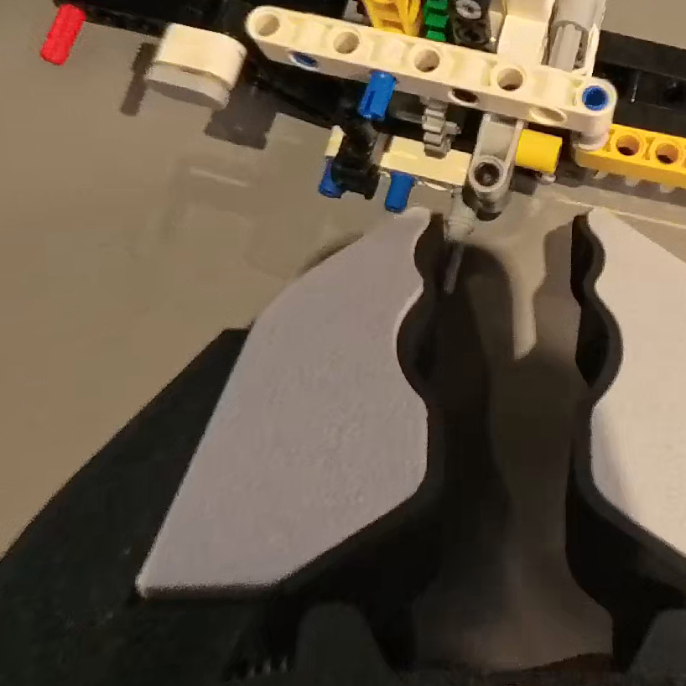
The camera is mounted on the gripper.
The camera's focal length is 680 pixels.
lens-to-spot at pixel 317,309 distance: 0.102 metres
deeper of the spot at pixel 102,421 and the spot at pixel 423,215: the spot at pixel 102,421
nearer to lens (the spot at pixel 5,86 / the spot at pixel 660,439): the spot at pixel 660,439
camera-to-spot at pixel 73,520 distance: 0.080 metres
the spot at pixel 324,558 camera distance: 0.071 metres
